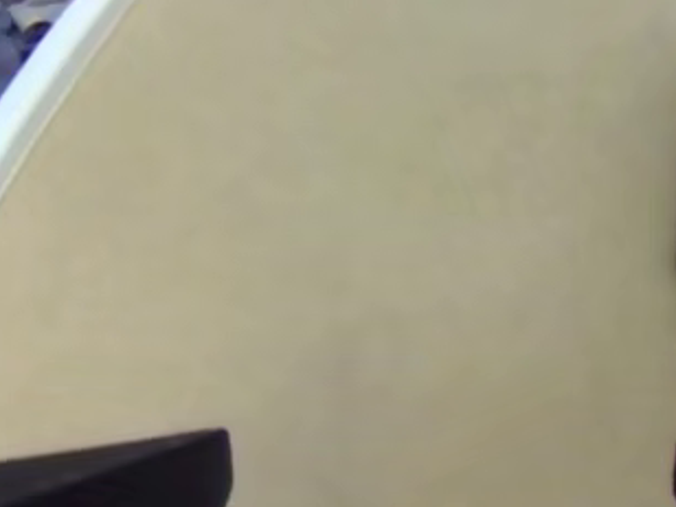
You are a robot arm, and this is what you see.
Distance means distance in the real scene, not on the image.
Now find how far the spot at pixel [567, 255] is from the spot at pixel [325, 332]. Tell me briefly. roughly 94 millimeters
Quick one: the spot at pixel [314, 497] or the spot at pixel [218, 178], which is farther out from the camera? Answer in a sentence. That's the spot at pixel [218, 178].
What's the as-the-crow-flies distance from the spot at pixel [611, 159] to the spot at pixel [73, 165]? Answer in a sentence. It's about 216 millimeters.
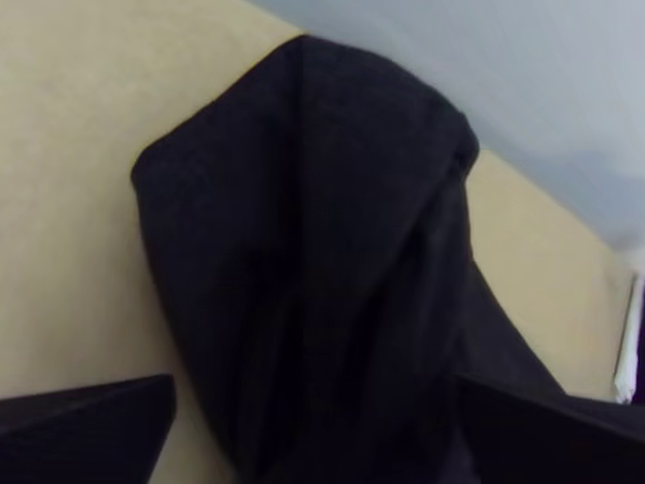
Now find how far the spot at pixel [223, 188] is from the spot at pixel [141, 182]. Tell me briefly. roughly 33 millimeters
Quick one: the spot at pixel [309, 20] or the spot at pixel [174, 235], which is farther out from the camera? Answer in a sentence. That's the spot at pixel [309, 20].
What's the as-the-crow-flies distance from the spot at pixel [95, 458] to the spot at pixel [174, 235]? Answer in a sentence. It's about 88 millimeters.
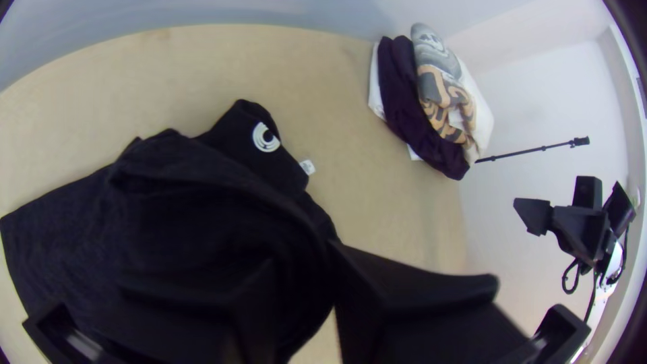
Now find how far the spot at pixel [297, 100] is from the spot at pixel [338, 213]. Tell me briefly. roughly 156 millimeters
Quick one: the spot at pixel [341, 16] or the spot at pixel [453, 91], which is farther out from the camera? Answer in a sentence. That's the spot at pixel [341, 16].
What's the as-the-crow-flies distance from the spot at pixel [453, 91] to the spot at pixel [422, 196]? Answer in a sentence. It's about 222 millimeters.
